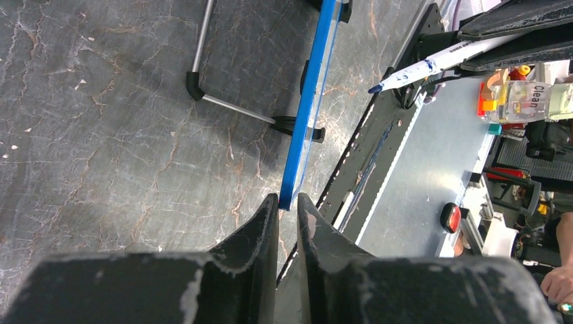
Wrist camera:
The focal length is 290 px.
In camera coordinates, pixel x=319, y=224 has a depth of 10.1 centimetres.
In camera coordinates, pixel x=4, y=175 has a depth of 19.0 centimetres.
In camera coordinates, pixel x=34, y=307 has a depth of 3.2 centimetres.
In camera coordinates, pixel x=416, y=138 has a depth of 56.6 centimetres.
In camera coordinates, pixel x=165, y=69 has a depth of 24.5 centimetres.
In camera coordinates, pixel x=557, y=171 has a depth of 364.2 centimetres.
